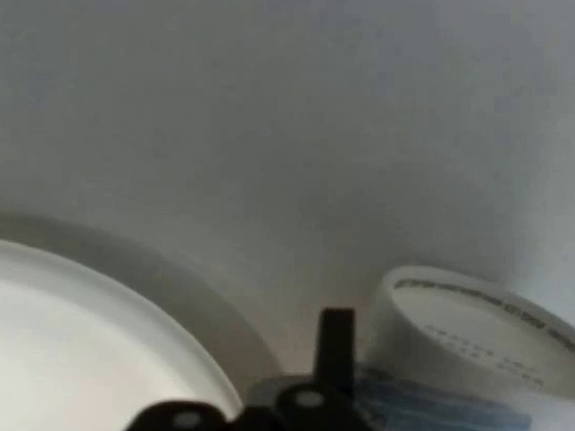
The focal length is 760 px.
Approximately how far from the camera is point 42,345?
0.682ft

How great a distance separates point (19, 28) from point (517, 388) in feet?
0.428

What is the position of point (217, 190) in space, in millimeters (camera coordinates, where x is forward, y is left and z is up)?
(192, 17, 6)

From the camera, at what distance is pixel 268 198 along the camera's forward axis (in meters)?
0.193

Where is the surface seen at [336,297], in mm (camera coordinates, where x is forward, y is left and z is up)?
(206, -13, -22)

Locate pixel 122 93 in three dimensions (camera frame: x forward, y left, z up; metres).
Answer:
(0.181, 0.037, 0.028)

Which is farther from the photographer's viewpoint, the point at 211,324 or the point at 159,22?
the point at 211,324

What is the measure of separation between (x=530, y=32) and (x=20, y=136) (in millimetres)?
121

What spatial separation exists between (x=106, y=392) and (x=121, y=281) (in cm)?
3.5

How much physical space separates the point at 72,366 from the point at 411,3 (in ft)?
0.425

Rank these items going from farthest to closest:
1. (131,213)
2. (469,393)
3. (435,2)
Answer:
1. (131,213)
2. (435,2)
3. (469,393)

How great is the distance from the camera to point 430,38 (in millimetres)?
177

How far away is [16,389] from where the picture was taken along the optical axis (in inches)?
8.44

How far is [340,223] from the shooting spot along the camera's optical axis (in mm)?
196

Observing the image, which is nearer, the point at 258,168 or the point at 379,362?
the point at 379,362

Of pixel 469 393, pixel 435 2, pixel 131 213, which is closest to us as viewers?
pixel 469 393

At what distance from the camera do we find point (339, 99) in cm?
18.2

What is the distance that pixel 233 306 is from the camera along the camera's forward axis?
0.207 m

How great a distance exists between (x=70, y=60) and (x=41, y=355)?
0.081 meters

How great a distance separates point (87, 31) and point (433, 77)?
7.8cm

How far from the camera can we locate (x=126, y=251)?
199 millimetres

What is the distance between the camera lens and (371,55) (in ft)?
0.585

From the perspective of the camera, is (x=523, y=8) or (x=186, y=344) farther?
(x=186, y=344)
